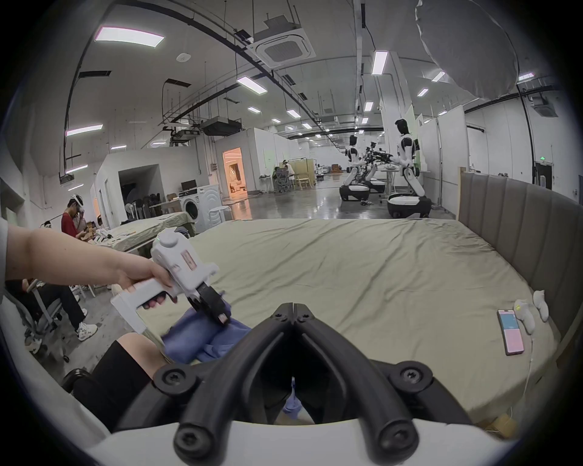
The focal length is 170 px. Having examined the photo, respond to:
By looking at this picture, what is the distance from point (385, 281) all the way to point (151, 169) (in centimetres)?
849.6

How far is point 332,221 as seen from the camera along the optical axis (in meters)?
1.171

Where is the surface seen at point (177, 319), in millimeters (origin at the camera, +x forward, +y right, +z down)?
(422, -357, 269)

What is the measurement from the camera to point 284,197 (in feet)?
19.971

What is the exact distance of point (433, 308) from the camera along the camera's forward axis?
0.340m

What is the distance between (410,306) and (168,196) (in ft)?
26.095

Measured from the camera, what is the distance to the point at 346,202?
4.075m

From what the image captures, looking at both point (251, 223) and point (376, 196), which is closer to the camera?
point (251, 223)

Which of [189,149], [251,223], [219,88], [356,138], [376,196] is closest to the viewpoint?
[251,223]

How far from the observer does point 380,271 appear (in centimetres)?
55.5

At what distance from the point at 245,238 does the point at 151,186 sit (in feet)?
25.471

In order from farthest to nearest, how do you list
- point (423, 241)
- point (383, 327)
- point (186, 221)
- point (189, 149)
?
1. point (189, 149)
2. point (186, 221)
3. point (423, 241)
4. point (383, 327)

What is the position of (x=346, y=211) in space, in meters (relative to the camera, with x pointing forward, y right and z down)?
(3.320, 1.104, -0.431)

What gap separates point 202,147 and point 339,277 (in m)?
8.758

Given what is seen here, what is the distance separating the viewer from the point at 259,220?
1444 mm

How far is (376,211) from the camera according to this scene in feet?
9.803

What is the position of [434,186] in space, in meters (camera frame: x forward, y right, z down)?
(2.764, 3.032, -0.988)

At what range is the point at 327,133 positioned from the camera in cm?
721.9

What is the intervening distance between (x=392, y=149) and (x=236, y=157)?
22.201 feet

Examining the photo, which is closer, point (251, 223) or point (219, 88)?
point (251, 223)

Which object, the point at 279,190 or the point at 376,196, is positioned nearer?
the point at 376,196

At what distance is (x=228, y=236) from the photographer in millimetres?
1127

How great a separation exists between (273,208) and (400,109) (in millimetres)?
5597
